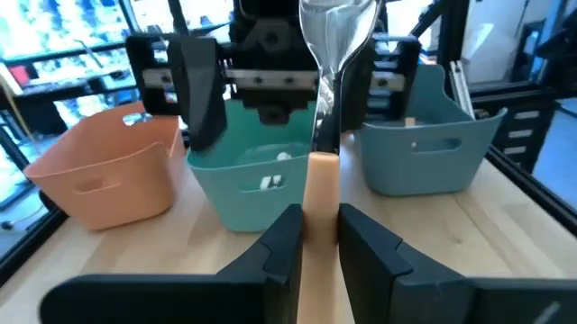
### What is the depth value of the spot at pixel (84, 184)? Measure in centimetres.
Estimated at 40.3 cm.

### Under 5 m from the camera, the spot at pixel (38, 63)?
yes

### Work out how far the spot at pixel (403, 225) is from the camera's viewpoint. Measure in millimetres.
Estimated at 381 mm.

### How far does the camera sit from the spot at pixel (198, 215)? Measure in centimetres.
Around 45.9 cm.

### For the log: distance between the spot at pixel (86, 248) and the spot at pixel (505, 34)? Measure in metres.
Looks like 3.703 m.

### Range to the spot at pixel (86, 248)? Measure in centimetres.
Roughly 43.1 cm.

